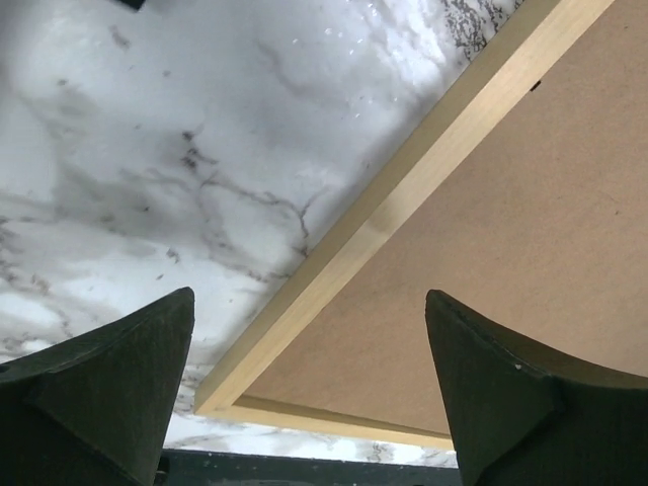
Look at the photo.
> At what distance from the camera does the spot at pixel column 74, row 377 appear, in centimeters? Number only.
7.8
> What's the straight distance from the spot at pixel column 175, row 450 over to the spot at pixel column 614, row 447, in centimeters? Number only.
28.5
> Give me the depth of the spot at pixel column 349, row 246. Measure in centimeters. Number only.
16.2
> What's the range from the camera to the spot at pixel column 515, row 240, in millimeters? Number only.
190
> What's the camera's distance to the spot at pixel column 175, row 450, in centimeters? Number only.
27.4
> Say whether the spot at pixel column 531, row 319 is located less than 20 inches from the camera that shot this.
yes
